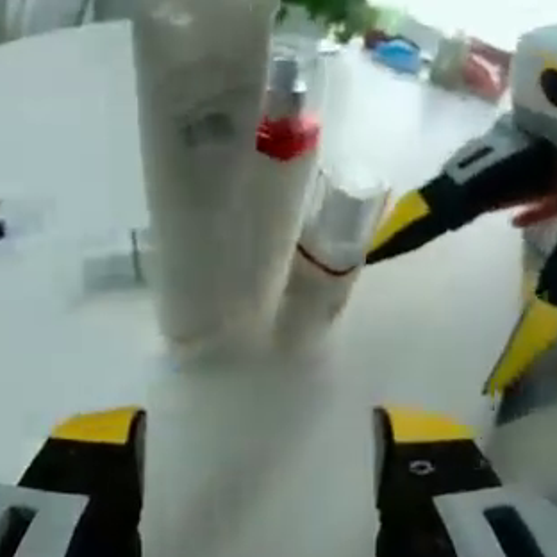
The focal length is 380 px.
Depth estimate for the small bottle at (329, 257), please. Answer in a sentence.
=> I'd estimate 164 mm.
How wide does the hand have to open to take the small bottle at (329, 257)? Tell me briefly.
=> Looks like 31 mm.
